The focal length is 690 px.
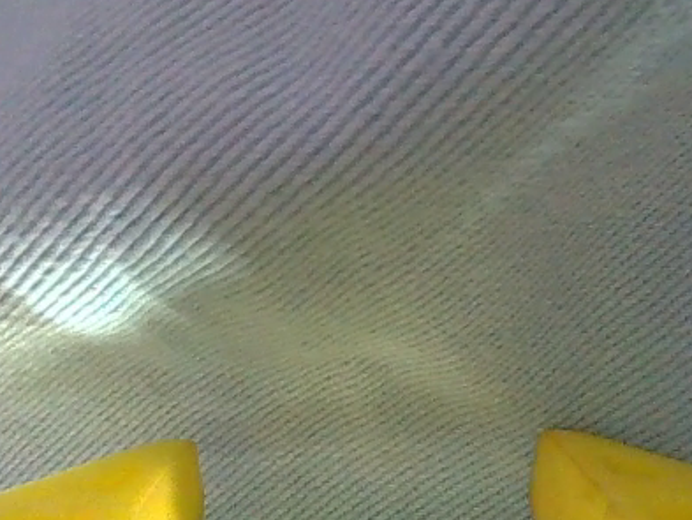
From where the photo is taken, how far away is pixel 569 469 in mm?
82

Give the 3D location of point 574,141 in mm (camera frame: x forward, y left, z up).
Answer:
(80, -27, 14)

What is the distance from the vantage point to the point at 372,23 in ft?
0.270

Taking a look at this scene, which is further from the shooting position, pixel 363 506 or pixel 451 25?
pixel 363 506

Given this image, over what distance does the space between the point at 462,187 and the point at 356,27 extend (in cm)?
2.4

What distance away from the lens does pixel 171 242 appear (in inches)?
3.87

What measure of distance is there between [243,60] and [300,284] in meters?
0.032

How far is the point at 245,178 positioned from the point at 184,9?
0.024m

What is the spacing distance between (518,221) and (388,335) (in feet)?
0.081

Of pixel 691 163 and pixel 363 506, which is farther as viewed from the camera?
pixel 363 506

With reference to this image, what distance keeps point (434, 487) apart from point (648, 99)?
0.205ft

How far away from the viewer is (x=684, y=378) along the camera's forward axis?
86mm

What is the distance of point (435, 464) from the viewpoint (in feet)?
0.336

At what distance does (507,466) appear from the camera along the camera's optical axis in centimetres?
9.8

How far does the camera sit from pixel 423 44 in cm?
8.1

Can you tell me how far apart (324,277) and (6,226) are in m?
0.050

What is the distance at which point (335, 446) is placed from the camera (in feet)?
0.351

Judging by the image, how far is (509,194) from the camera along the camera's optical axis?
0.085 metres

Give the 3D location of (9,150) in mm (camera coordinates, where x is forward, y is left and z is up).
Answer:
(103, 51, 17)

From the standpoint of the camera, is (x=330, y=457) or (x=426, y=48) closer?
(x=426, y=48)

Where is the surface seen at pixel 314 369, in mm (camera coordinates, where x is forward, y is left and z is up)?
(102, 5, -16)
